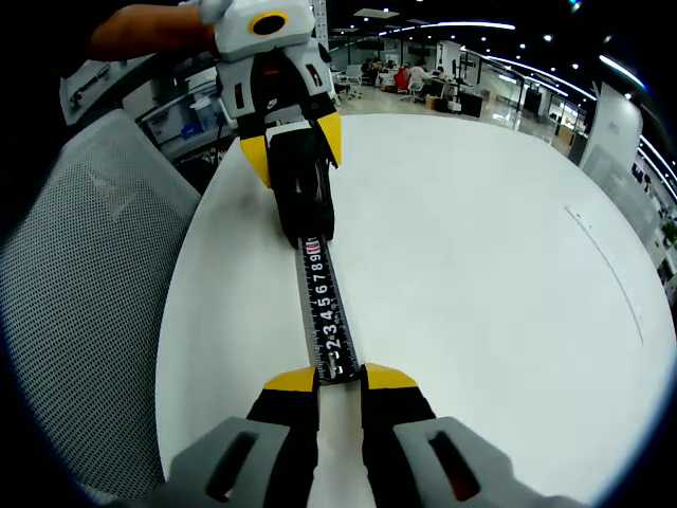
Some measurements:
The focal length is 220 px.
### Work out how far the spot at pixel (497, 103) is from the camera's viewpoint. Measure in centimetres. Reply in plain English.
331.0 centimetres, roughly.

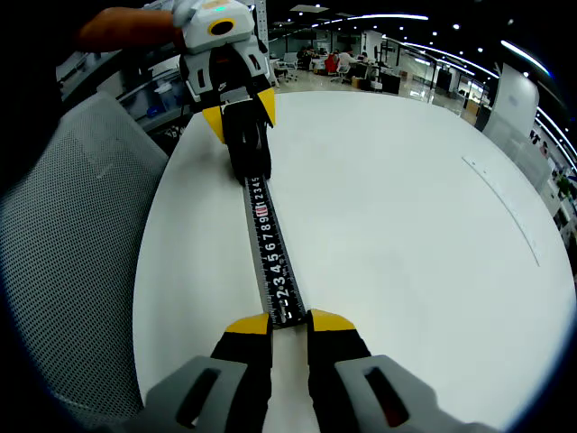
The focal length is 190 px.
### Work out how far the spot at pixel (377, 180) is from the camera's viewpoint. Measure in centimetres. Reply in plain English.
21.5 centimetres, roughly.

